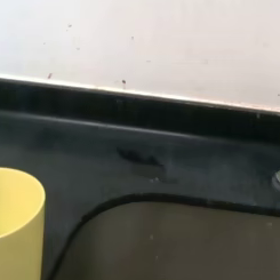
Please tell me the depth of pixel (10,238) as seen from the camera.
(1) 79.0 centimetres
(2) 41.4 centimetres
(3) 21.7 centimetres
=> 3
Is pixel (137,141) out past 100 centimetres from the camera?
(1) No
(2) Yes
=> 1
Please report how much more distance separates the camera from pixel (15,80) than from pixel (226,242).
(1) 75.6 centimetres
(2) 40.7 centimetres
(3) 21.9 centimetres
(4) 11.8 centimetres
=> 4
Let me know the depth of pixel (16,278).
(1) 8.4 centimetres
(2) 23.3 centimetres
(3) 5.1 centimetres
(4) 14.0 centimetres
=> 2
Quick check: how far is pixel (10,238) from pixel (226,242)?
(1) 25.1 centimetres
(2) 52.9 centimetres
=> 1
